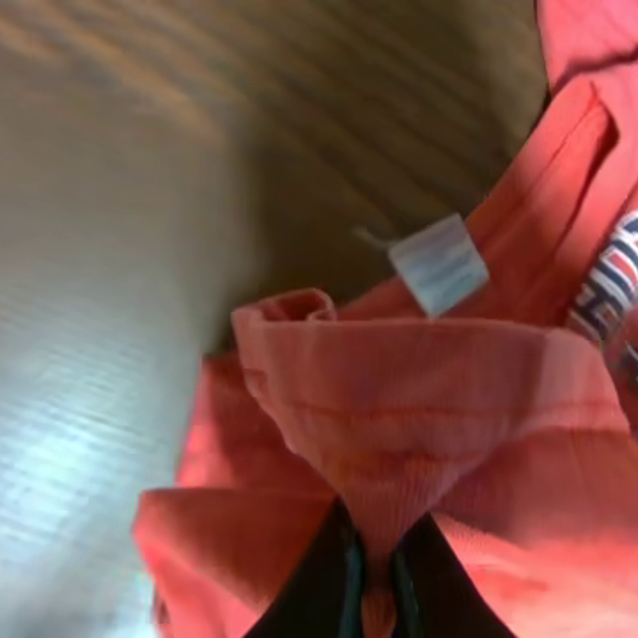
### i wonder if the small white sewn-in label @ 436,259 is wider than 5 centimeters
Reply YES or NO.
NO

